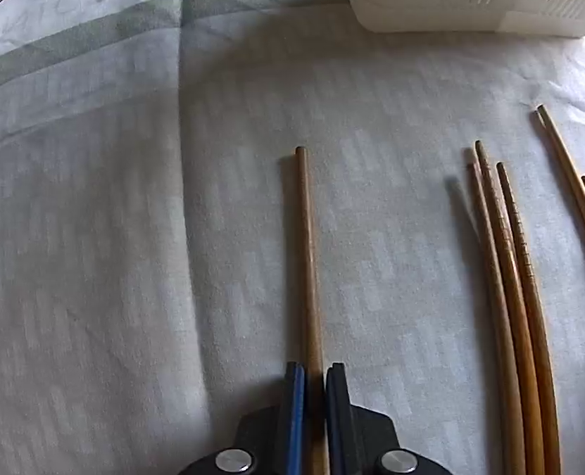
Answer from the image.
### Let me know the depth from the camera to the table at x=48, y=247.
Estimated at 0.139 m.

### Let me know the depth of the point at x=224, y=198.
0.144 m, roughly.

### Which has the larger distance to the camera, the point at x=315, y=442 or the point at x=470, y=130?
The more distant is the point at x=470, y=130.

